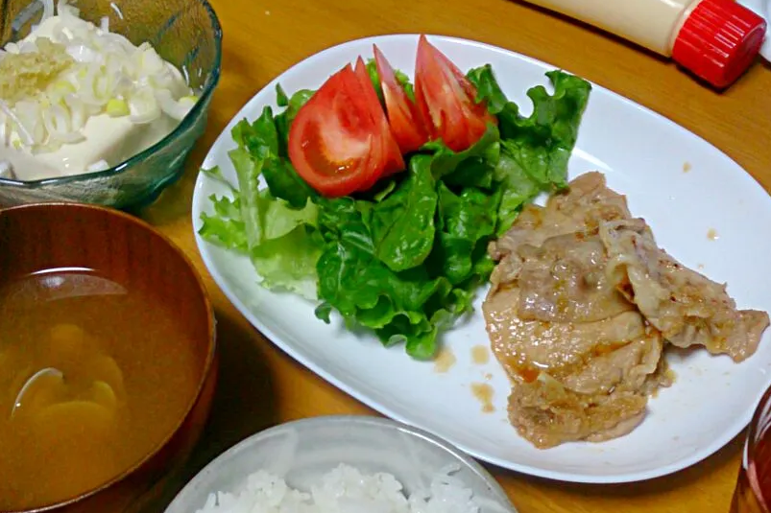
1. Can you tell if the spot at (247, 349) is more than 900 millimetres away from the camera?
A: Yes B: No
B
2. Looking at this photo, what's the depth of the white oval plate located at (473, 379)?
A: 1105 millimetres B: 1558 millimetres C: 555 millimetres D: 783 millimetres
C
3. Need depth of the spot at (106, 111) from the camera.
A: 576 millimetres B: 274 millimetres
A
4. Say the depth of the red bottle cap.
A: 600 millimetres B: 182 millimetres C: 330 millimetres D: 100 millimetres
A
